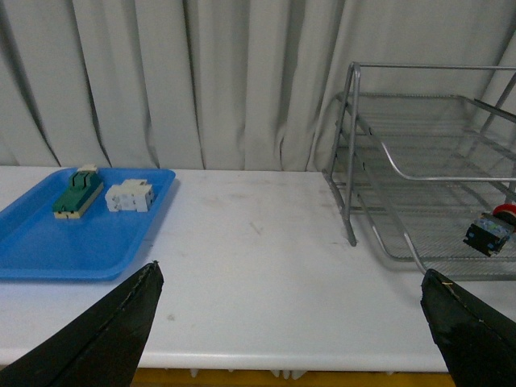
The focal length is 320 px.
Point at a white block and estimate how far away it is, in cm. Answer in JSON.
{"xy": [131, 196], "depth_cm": 58.0}
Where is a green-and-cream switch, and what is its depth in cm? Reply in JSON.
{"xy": [78, 193], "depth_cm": 59.1}
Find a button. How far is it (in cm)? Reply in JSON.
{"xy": [489, 232], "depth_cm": 34.9}
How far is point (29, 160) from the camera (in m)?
0.74
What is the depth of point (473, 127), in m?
0.66
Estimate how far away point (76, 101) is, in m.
0.65
